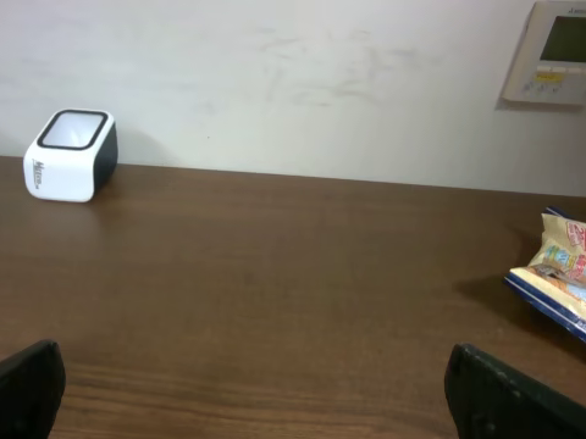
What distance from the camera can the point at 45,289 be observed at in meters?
0.345

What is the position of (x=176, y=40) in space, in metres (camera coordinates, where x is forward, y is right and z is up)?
(0.531, -0.162, 0.247)

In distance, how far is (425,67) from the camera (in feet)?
1.880

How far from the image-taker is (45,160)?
0.460 metres

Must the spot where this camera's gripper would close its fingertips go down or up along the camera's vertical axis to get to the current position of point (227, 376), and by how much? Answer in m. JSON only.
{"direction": "down", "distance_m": 0.082}

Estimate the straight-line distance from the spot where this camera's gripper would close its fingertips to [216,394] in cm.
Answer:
20.8

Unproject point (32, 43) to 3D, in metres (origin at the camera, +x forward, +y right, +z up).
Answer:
(0.517, -0.366, 0.249)

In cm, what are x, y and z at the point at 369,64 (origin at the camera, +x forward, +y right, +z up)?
(56.5, 10.5, 21.8)

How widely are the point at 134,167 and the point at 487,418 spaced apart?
1.987 feet

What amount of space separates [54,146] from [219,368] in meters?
0.365

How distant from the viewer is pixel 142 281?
372 millimetres

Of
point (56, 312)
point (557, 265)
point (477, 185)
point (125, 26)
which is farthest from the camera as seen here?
point (477, 185)

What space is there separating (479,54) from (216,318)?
504mm

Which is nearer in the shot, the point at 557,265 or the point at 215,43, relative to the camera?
the point at 557,265

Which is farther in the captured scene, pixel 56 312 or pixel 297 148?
pixel 297 148

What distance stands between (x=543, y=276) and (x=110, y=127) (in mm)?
518

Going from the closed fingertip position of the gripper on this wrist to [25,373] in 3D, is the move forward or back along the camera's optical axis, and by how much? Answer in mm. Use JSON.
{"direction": "back", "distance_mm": 20}

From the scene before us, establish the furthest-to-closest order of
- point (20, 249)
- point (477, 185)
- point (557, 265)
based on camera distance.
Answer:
point (477, 185)
point (557, 265)
point (20, 249)

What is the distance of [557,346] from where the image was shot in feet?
1.203

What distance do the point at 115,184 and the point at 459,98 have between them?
0.512 m

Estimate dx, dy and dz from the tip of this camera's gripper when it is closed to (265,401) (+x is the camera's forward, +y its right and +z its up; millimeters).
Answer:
(183, -10, -94)

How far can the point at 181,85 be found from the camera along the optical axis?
0.561 metres

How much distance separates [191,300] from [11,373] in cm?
29.3

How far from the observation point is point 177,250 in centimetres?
42.2

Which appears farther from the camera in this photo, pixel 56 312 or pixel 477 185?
pixel 477 185

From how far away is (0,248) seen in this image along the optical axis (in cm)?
38.7

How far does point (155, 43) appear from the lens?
1.741 ft
